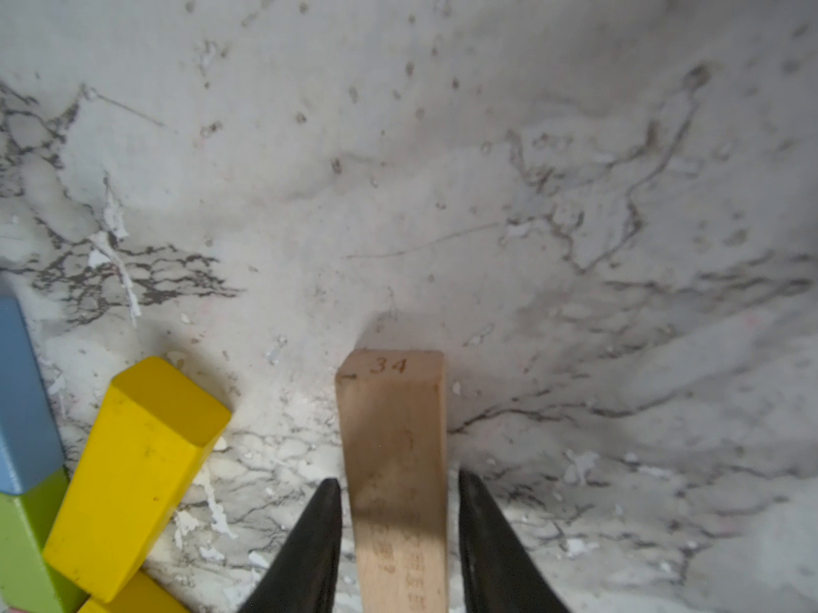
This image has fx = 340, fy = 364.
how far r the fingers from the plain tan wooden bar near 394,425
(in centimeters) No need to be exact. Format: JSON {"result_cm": 3}
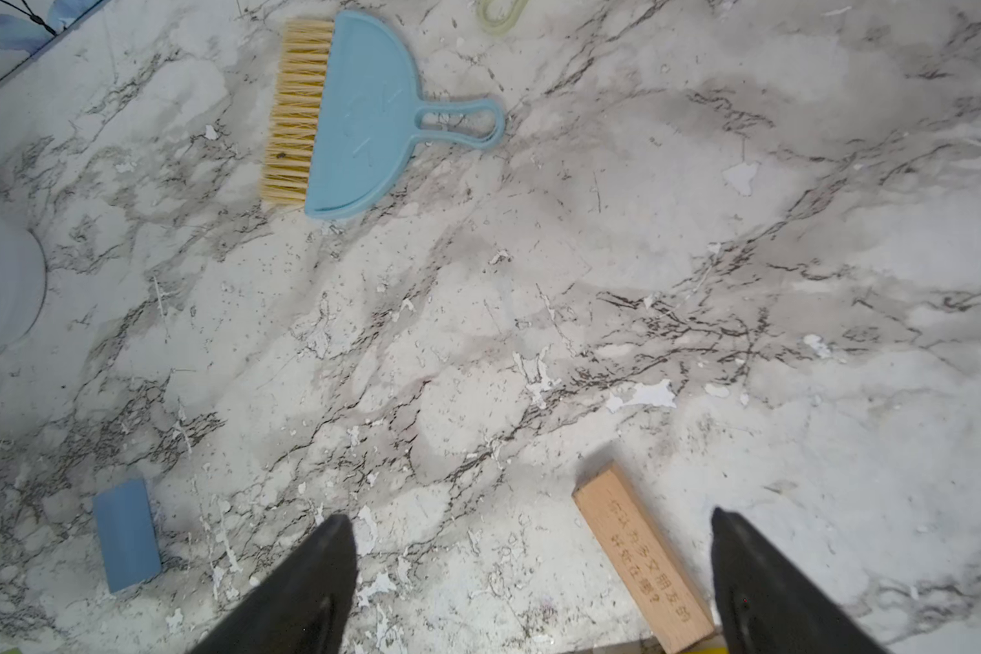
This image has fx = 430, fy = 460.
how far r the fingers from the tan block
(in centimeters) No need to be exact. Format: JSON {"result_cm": 13}
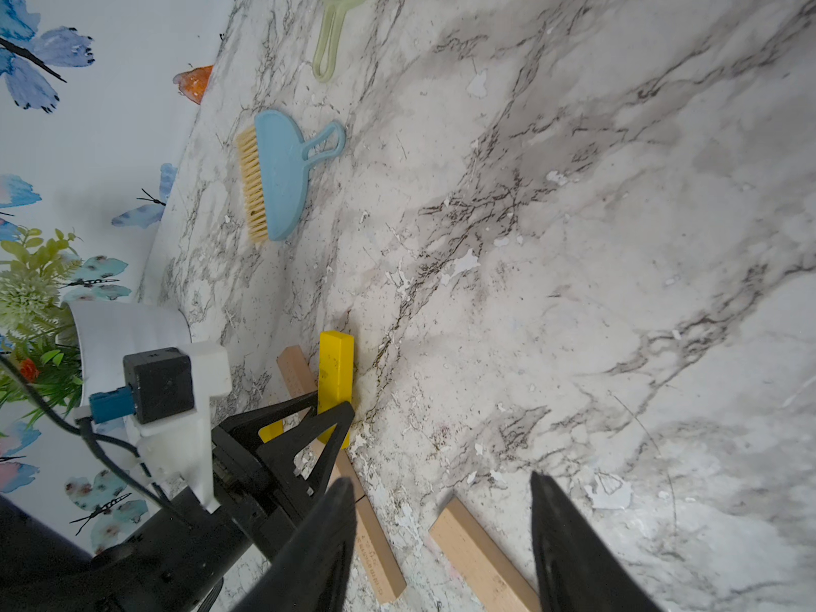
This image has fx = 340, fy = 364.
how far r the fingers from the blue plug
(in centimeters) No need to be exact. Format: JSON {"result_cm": 18}
